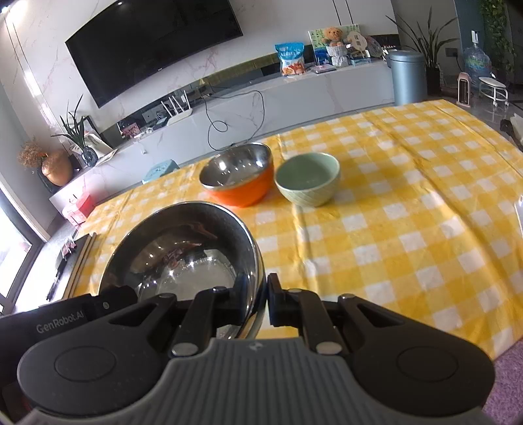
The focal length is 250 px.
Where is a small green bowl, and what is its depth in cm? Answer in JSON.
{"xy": [307, 179], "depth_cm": 38.1}
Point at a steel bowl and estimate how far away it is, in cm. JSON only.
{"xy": [227, 171], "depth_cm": 42.6}
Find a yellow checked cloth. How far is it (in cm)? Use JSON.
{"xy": [418, 232], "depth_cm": 26.5}
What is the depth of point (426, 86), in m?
1.104
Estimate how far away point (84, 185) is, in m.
1.733
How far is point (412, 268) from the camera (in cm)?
23.6
